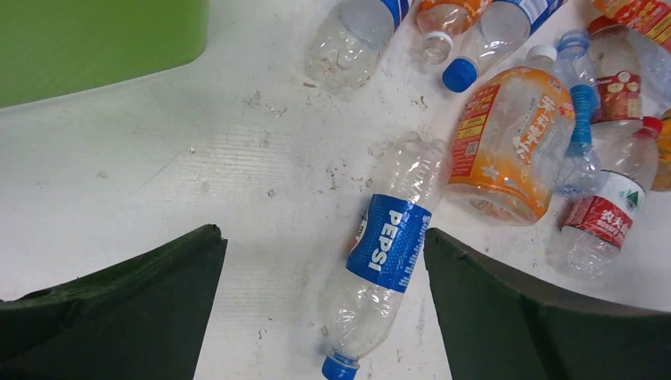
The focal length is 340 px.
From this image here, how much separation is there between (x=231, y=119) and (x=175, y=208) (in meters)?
0.09

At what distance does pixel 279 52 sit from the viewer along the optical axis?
1.045 feet

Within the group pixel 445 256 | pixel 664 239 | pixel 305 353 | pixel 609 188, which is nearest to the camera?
pixel 445 256

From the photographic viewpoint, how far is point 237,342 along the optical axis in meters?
0.31

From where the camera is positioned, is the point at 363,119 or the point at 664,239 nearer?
the point at 363,119

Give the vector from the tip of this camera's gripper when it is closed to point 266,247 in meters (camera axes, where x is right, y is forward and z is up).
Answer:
(-0.057, 0.167, -0.032)

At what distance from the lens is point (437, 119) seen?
375mm

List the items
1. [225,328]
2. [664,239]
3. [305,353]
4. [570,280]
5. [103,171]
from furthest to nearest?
[664,239], [570,280], [305,353], [225,328], [103,171]

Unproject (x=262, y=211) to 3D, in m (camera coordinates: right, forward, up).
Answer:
(-0.066, 0.315, -0.016)

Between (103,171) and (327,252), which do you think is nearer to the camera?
(103,171)

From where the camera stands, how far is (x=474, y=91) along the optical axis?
0.39 meters

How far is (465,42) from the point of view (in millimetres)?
341

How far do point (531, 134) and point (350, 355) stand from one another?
267mm

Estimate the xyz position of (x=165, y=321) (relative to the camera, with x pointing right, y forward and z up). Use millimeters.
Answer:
(-50, 100, -37)

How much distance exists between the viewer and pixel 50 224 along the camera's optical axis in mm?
262

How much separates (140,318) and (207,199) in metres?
0.22

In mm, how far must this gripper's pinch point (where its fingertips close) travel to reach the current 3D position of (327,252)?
190

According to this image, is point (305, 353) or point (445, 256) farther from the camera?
point (305, 353)

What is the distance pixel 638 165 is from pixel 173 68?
0.53 m

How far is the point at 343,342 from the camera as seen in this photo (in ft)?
1.00

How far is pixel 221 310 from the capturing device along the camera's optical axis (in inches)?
11.96

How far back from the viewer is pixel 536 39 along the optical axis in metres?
0.41

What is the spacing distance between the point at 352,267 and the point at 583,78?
0.35m

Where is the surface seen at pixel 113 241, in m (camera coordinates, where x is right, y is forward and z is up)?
(-0.179, 0.276, -0.039)

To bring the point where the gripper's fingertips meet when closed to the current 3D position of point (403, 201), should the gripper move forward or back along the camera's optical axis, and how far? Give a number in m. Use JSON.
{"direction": "forward", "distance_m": 0.147}

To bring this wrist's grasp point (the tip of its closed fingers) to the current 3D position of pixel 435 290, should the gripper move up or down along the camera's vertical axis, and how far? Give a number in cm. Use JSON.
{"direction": "down", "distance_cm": 2.1}

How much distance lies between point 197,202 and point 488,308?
0.26 m
